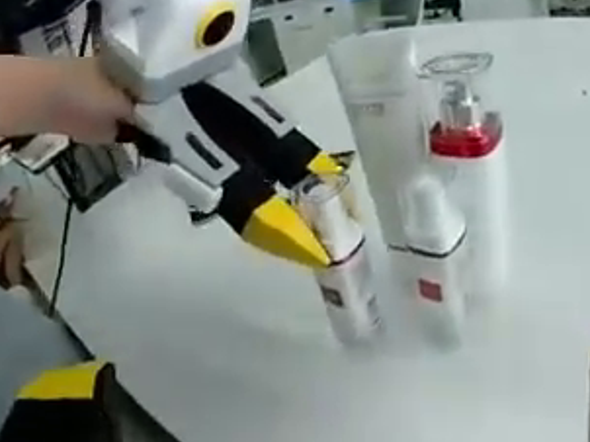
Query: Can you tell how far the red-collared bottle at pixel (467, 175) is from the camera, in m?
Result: Approximately 0.210 m
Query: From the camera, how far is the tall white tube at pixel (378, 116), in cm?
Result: Approximately 24.4 cm
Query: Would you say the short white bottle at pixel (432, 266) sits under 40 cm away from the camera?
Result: Yes
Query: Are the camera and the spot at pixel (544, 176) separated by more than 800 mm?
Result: No
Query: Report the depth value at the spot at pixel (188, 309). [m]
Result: Approximately 0.375 m
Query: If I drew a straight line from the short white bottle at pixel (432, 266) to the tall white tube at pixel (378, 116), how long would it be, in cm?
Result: Approximately 9.8 cm
